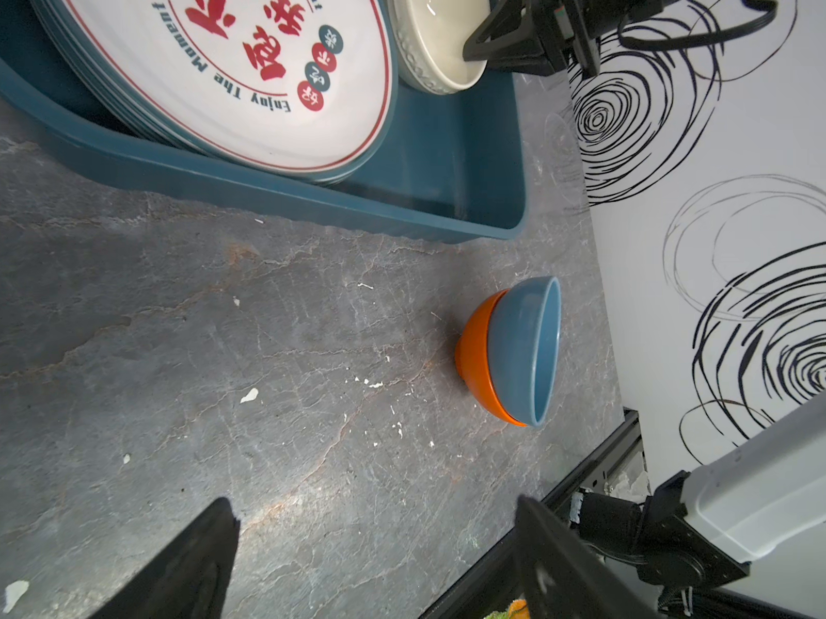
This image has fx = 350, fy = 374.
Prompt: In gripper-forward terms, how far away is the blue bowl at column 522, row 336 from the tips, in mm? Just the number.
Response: 155

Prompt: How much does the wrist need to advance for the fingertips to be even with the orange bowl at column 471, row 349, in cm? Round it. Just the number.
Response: 19

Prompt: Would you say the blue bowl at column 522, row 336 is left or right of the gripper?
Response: right

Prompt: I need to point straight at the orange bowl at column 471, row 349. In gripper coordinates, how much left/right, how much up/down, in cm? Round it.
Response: right by 8, down by 7

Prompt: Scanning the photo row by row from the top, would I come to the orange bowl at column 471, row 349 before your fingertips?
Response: yes

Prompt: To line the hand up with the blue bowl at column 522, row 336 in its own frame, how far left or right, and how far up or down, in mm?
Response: right by 108, down by 38

